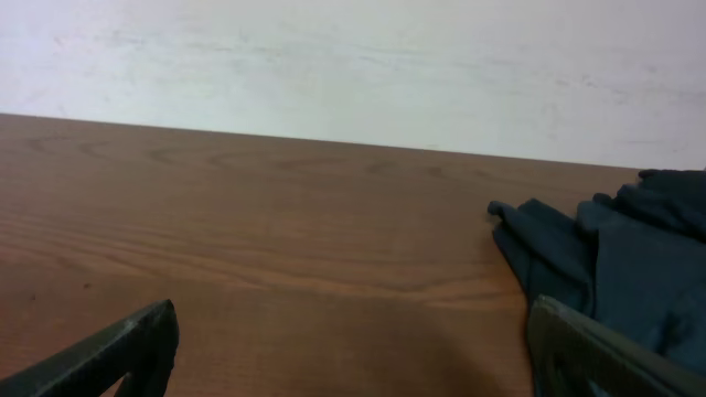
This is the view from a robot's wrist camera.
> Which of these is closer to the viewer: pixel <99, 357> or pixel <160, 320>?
Pixel <99, 357>
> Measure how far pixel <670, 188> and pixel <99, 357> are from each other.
Roughly 0.561 metres
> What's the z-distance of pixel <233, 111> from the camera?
Roughly 0.603 metres
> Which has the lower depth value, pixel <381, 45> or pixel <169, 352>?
Pixel <169, 352>
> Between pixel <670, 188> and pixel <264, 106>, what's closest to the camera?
Pixel <670, 188>
